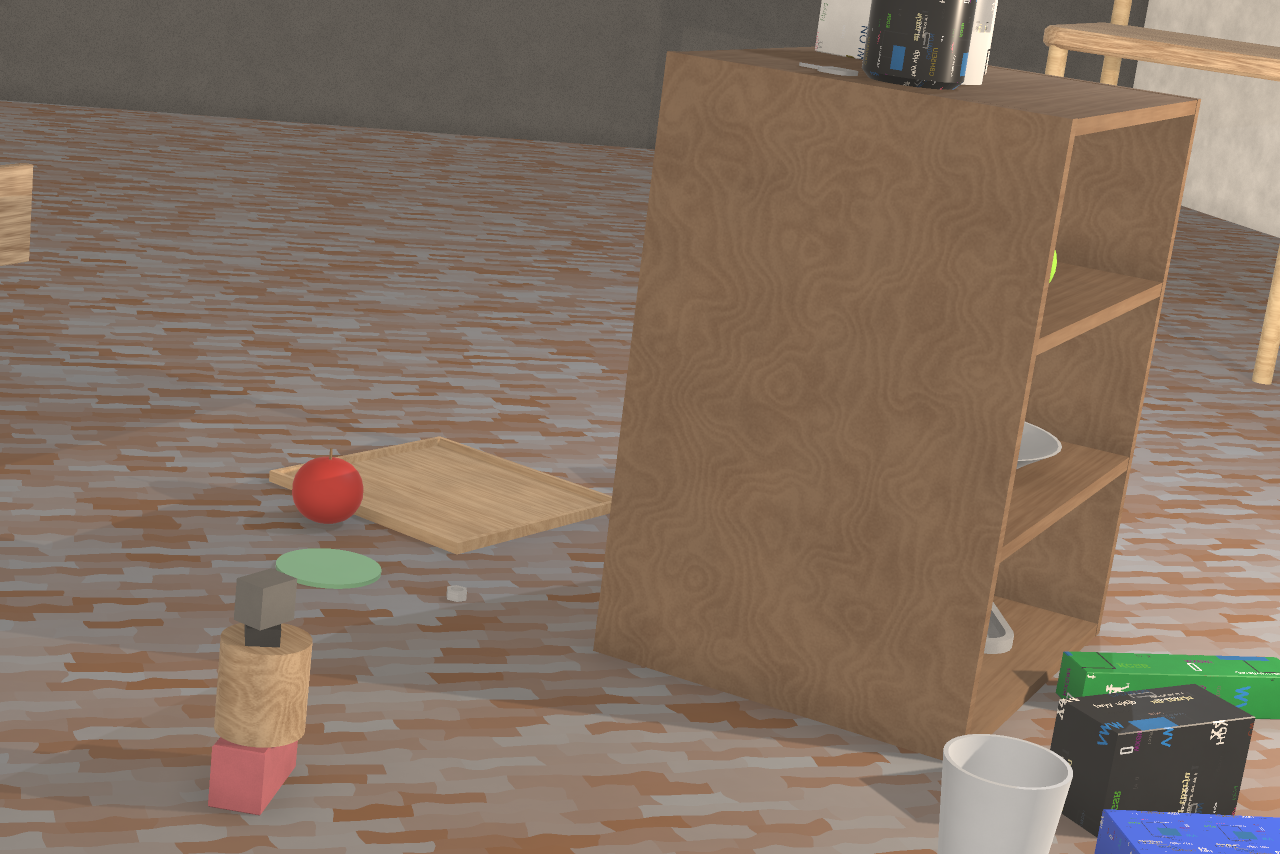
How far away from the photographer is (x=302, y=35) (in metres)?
4.38

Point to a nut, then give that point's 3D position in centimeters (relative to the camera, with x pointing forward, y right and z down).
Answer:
(456, 593), at (172.3, -15.4, 13.9)

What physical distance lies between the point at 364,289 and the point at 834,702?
4.828 feet

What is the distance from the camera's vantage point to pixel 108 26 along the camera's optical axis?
166.90 inches

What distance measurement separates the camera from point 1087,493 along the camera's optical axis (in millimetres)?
1687

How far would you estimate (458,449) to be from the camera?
2.14m

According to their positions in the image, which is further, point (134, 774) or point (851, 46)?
point (851, 46)

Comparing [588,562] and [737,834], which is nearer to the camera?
[737,834]

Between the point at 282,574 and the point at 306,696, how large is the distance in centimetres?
8.1

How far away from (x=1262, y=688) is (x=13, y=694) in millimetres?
977

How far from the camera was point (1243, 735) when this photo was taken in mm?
1472

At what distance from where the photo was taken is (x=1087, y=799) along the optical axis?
1.44m

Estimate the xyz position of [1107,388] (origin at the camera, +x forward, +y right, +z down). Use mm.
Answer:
(1793, 407, -34)

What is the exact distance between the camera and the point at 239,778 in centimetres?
130.5

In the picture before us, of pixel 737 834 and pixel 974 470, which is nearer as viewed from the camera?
pixel 737 834

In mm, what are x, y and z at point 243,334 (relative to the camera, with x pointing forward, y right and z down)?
(2536, -488, -114)

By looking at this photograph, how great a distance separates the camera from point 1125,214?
5.771 ft

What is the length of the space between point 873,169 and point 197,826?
64.7 centimetres

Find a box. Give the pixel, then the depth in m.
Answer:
[1151,671], 1.658 m
